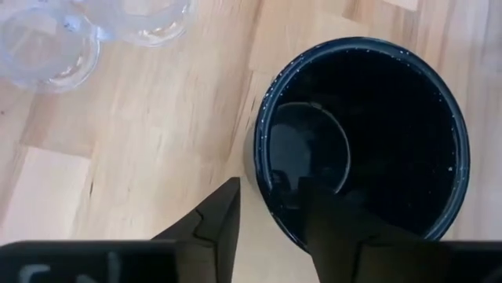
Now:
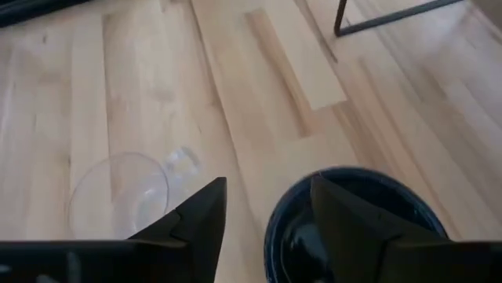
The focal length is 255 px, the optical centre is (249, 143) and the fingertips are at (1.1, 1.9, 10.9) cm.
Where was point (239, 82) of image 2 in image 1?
out of view
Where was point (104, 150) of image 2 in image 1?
out of view
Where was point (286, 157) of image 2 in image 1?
[317, 27]
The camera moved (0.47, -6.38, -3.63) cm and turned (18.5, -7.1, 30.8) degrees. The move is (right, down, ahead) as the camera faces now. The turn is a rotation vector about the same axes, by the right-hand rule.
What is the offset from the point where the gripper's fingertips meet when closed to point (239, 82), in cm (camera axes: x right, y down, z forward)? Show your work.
Match in image 1: out of view, so can't triangulate
Depth by eye ≈ 30.3 cm
Right of the camera = (x - centre x) * depth / focal length = (239 - 249) * 30.3 / 255 = -1.2 cm
Down from the camera = (y - centre y) * depth / focal length = (82 - 143) * 30.3 / 255 = -7.2 cm
From the fingertips = (right, down, depth) - fingertips = (-1.2, -7.2, 30.3) - (1.1, 1.9, 10.9) = (-2.3, -9.1, 19.4) cm
If I closed now, would that point be between the fingertips? no
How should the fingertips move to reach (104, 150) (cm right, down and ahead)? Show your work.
Match in image 1: out of view, so can't triangulate
Depth by eye ≈ 28.5 cm
Right of the camera = (x - centre x) * depth / focal length = (104 - 249) * 28.5 / 255 = -16.2 cm
Down from the camera = (y - centre y) * depth / focal length = (150 - 143) * 28.5 / 255 = 0.8 cm
From the fingertips = (right, down, depth) - fingertips = (-16.2, 0.8, 28.5) - (1.1, 1.9, 10.9) = (-17.3, -1.1, 17.6) cm
If I closed now, would that point be between the fingertips? no
